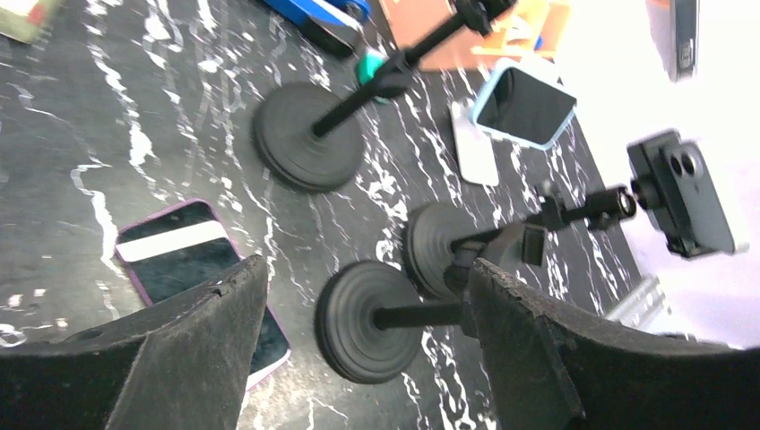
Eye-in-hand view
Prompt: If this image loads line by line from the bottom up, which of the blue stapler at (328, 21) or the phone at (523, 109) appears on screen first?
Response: The phone.

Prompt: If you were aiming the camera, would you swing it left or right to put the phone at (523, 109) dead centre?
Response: Right.

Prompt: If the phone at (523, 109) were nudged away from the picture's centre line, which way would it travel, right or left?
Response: Right.

